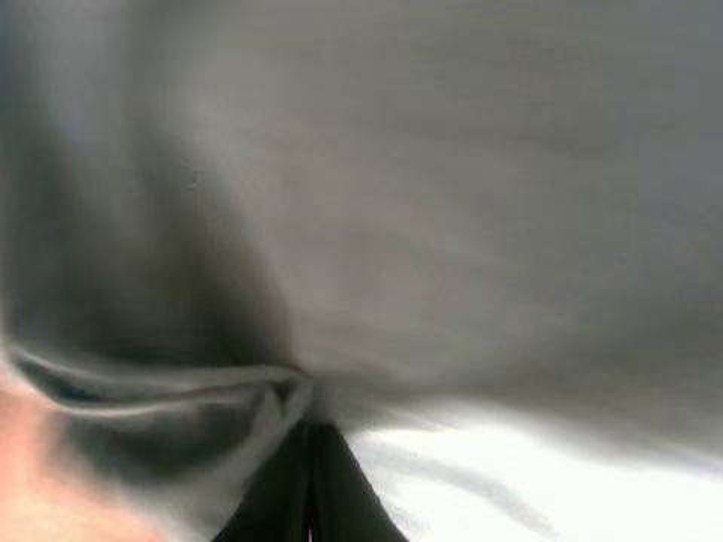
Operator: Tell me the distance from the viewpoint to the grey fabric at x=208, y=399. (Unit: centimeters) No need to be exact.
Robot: Depth: 12 cm.
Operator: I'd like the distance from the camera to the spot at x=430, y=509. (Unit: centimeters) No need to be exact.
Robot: It's 11 cm away.
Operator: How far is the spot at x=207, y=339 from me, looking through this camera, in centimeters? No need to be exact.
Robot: Estimated at 11 cm.
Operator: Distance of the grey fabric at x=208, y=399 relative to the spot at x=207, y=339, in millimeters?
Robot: roughly 19 mm
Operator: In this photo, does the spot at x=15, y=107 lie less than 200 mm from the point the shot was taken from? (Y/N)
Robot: Y
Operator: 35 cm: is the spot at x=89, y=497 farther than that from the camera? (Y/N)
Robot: N
